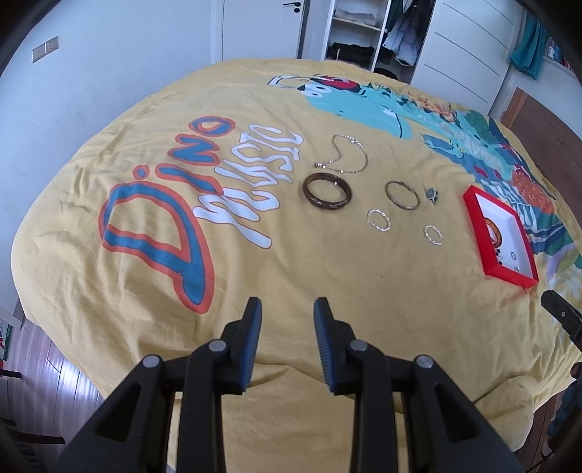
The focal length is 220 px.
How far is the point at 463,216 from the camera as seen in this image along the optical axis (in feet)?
1.135

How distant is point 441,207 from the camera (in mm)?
350

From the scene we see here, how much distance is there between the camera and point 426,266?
0.890 feet

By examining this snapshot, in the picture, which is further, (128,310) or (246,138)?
(246,138)

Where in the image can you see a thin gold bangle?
[402,195]

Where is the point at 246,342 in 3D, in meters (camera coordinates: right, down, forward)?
(-0.016, 0.038, 0.081)

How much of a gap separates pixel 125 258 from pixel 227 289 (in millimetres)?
134

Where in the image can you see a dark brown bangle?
(326, 191)

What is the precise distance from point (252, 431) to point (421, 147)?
0.639m

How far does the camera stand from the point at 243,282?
223mm

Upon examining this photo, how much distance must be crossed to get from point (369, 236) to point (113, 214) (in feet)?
1.205

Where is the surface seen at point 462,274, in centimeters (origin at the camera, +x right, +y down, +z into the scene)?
(27.1, 4.6, 26.9)

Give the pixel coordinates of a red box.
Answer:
[509, 271]

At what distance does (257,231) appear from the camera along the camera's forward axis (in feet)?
0.860

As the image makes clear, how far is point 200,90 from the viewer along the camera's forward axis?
536 millimetres

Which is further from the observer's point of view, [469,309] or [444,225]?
[444,225]

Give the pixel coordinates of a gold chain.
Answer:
(346, 153)

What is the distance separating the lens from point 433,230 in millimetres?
314

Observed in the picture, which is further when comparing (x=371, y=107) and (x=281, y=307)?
(x=371, y=107)

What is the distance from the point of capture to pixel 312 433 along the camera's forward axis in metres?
0.134

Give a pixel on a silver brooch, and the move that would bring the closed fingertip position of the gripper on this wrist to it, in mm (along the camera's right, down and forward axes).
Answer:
(432,194), offset (284, -136, 236)

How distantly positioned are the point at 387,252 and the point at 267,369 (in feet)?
0.679
